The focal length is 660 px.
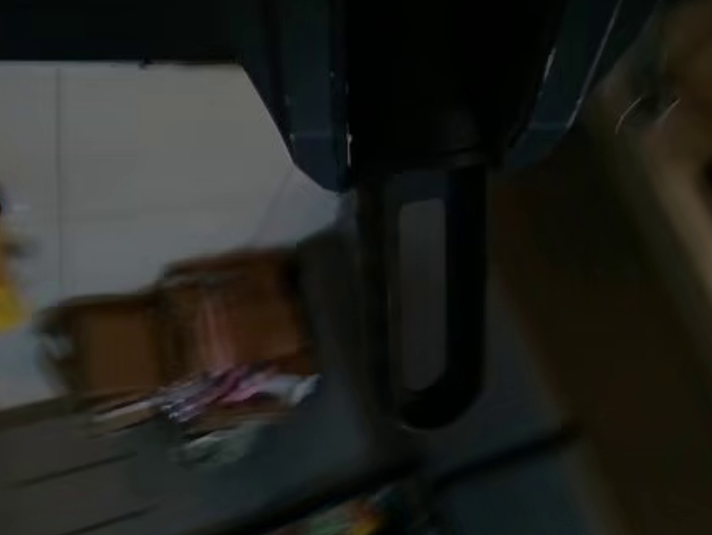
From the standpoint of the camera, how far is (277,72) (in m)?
0.072

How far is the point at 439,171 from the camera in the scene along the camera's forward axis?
0.088 metres

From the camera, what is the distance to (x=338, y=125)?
7.8cm

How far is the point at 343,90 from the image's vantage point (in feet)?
0.245

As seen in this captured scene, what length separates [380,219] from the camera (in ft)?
0.299

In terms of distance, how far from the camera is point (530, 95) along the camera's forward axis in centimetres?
7.8

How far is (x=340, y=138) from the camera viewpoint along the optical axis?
0.080m

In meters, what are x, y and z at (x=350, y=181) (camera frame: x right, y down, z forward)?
(-0.001, -0.011, 0.087)

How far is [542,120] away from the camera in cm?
8.0

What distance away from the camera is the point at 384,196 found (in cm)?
8.9

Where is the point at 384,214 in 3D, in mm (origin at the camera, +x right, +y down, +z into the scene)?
(4, -7, 91)
